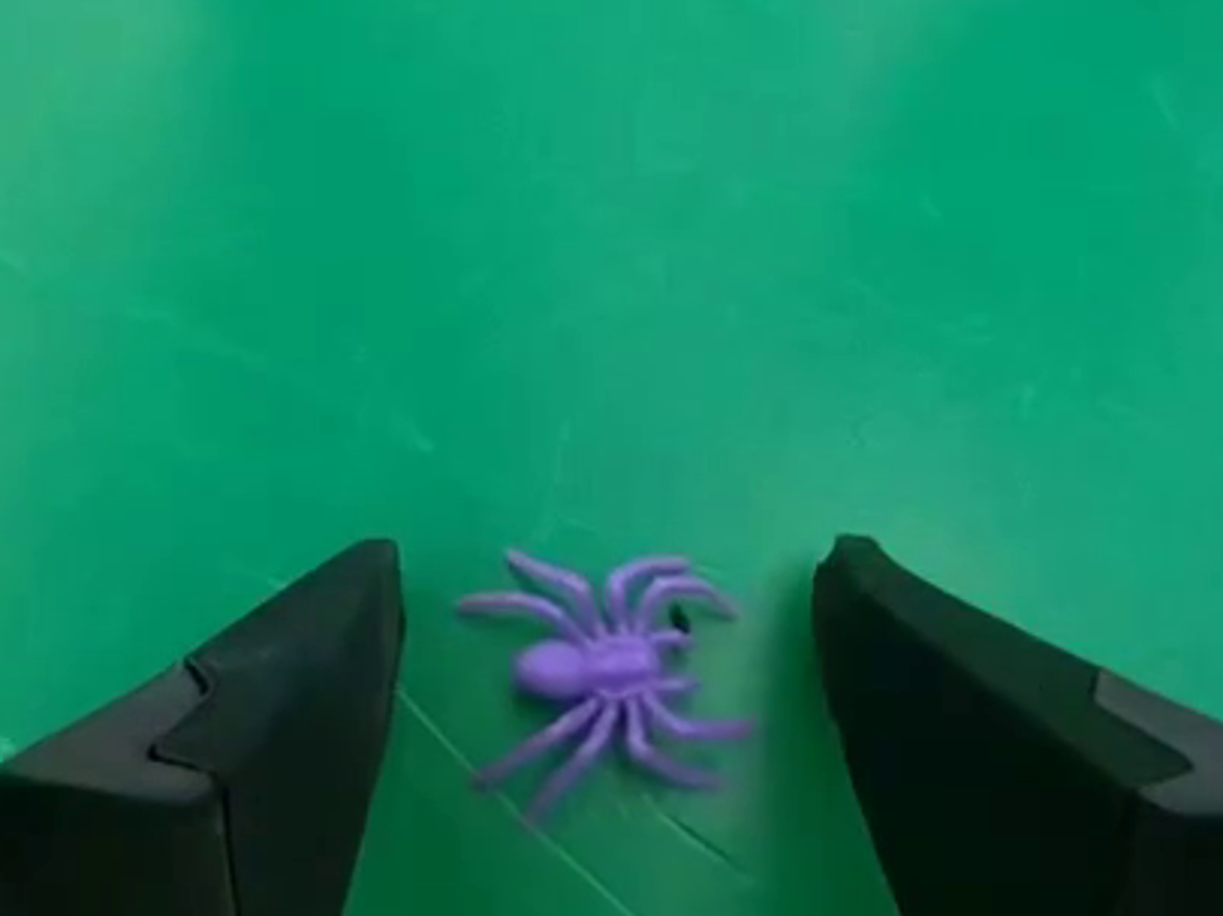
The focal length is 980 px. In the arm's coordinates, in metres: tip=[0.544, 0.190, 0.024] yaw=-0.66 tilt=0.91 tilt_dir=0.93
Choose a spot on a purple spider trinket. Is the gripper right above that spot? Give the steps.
Purple spider trinket: pixel (597, 682)
Going straight down, the gripper lands at: (613, 590)
Offset right in the picture: about -0.002 m
Offset up in the picture: about -0.010 m
Picture right, in the arm's axes = (cos(yaw), sin(yaw)) = (cos(-0.66), sin(-0.66)) = (0.790, -0.613)
Picture up, in the arm's axes = (-sin(yaw), cos(yaw)) = (0.613, 0.790)
Move = offset right * picture right + offset up * picture up = -0.002 * (0.790, -0.613) + (-0.010) * (0.613, 0.790) = (-0.008, -0.007) m
Goal = tip + move = (0.544, 0.190) + (-0.008, -0.007) = (0.536, 0.183) m
Distance to move = sqrt((-0.008)^2 + (-0.007)^2) = 0.011 m
Lined up (within 0.02 m)? 0.011 < 0.02, so yes
